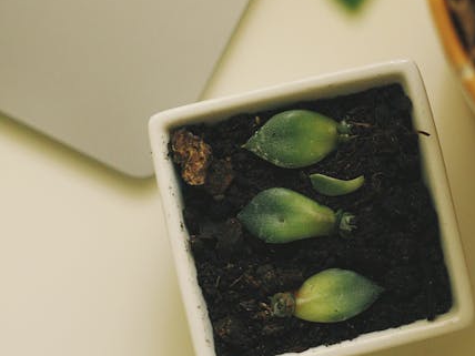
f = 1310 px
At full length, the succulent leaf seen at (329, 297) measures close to 37 millimeters.
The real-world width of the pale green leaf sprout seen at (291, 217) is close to 17 millimeters.
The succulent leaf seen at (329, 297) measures 18 millimeters across.
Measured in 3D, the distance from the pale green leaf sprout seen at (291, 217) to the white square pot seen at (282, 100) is 40 millimeters.
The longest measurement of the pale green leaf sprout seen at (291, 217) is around 40 millimeters.
